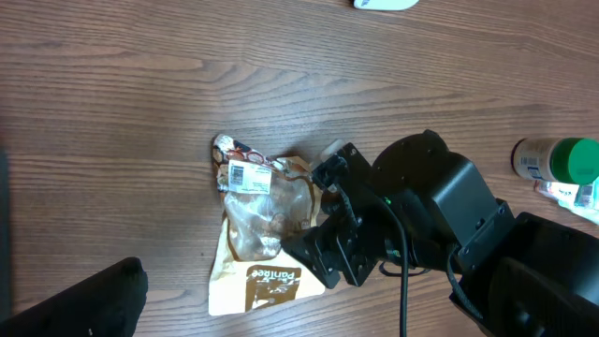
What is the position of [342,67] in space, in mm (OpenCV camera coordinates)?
(55, -136, 407)

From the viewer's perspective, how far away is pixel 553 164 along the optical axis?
0.430m

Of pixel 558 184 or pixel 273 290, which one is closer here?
pixel 273 290

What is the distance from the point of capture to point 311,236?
0.993 feet

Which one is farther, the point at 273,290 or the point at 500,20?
the point at 500,20

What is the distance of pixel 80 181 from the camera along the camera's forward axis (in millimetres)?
343

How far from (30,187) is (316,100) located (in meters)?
0.345

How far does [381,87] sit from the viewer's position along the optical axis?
16.65 inches

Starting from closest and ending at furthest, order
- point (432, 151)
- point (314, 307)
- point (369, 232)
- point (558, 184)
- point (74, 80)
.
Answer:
point (432, 151) < point (369, 232) < point (74, 80) < point (314, 307) < point (558, 184)

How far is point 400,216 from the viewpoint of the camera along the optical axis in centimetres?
21.9

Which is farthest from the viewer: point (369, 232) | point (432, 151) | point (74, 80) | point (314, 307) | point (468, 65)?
point (468, 65)

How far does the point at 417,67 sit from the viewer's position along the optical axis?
0.435 meters

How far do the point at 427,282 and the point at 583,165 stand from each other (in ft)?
0.888

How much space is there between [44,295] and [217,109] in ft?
0.954

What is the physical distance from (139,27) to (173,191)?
19.2 cm

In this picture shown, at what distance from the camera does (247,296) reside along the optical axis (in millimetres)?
389

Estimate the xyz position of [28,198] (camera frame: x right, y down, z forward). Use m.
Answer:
(-0.301, 0.033, 0.332)

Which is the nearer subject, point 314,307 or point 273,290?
point 273,290

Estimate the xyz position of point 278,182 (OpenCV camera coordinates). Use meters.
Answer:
(-0.028, 0.016, 0.381)

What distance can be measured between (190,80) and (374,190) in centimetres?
26.2

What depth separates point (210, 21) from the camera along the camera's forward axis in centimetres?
36.2

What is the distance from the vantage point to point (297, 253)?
34.2cm

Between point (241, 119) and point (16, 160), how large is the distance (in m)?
0.246
